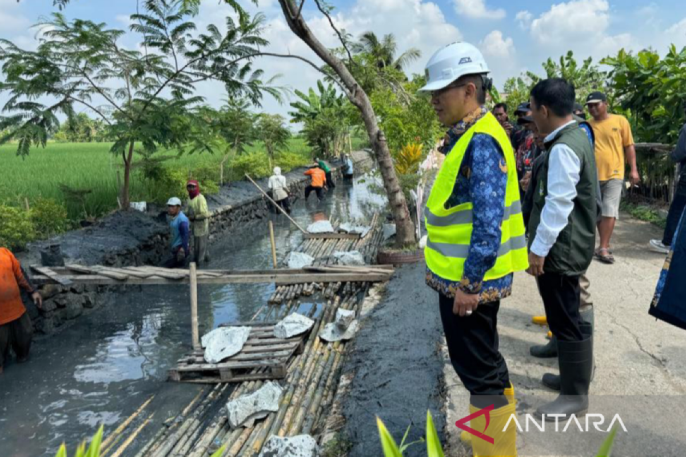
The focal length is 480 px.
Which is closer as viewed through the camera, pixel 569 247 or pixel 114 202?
pixel 569 247

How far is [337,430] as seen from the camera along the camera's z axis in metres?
2.86

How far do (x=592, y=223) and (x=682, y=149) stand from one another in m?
3.01

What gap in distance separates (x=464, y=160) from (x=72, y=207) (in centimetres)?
989

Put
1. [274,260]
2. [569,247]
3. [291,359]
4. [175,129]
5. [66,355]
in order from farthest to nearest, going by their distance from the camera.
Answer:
[175,129]
[274,260]
[66,355]
[291,359]
[569,247]

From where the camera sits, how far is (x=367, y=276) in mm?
6059

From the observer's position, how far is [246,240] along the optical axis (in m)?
12.2

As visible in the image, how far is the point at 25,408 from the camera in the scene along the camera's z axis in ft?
14.9

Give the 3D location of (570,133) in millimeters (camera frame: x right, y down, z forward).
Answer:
(1108, -461, 2320)

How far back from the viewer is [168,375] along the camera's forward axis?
15.9 ft

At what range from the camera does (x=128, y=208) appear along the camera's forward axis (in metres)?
10.5

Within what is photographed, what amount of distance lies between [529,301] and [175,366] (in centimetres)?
351

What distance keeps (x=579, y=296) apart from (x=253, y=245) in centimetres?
958

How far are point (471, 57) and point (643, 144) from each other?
6.48 meters

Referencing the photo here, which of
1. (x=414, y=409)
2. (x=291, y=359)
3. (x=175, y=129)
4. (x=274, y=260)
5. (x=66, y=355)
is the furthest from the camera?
(x=175, y=129)

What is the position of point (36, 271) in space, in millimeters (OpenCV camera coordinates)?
(-4170, 588, 6484)

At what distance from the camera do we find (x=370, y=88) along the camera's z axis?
1261 centimetres

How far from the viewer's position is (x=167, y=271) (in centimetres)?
618

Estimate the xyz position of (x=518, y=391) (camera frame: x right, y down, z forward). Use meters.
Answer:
(1.03, 0.96, 2.79)

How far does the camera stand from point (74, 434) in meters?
4.08

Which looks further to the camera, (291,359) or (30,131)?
(30,131)

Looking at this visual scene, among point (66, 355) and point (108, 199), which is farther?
point (108, 199)

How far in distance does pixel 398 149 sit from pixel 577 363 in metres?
8.03
